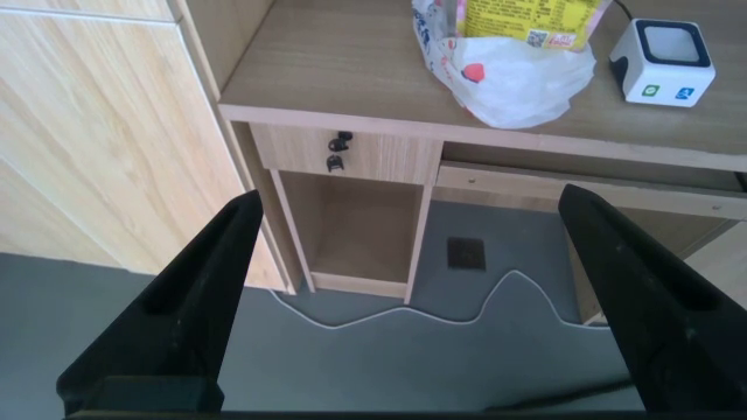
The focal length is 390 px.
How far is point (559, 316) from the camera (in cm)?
106.1
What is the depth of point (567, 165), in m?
0.585
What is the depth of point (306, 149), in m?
0.587
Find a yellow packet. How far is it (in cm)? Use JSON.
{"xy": [553, 23], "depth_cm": 44.9}
